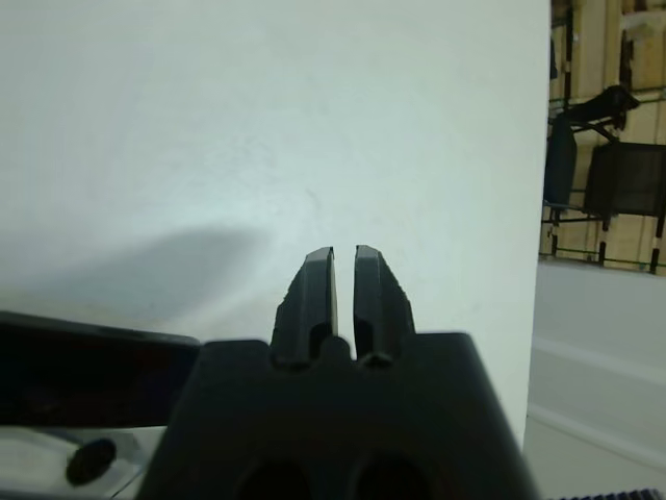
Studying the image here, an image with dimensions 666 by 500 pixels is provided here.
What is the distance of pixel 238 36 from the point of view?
4.82 inches

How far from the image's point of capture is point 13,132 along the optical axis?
82mm

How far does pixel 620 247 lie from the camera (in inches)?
80.90

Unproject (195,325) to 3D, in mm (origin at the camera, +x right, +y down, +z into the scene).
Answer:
(-61, 24, 126)

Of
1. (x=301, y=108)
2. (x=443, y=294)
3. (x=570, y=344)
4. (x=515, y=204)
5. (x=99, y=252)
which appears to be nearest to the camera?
(x=99, y=252)

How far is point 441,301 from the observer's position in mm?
275

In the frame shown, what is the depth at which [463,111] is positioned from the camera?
0.26 meters

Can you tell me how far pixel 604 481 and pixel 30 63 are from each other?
3.75 meters

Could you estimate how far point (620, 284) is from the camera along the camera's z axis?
2114 mm

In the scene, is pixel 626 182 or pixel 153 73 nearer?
pixel 153 73

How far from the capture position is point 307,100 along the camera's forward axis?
0.15 meters

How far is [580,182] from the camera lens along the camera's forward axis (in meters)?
2.03

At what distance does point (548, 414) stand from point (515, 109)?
3139 mm

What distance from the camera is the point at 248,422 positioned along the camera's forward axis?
4.9 centimetres

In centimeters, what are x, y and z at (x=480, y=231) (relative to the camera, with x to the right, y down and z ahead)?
(13.8, -3.6, 31.3)

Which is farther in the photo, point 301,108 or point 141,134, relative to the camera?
point 301,108

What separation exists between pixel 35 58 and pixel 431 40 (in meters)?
0.22

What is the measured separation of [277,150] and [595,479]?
3665 mm

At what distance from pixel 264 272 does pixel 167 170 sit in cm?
5.7

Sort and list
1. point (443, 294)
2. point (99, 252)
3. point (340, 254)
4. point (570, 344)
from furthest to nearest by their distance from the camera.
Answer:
point (570, 344)
point (443, 294)
point (340, 254)
point (99, 252)

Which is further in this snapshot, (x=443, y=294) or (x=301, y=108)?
(x=443, y=294)

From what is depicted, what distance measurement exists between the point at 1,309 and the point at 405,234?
20.1cm

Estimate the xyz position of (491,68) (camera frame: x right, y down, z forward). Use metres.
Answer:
(0.134, -0.181, 0.279)
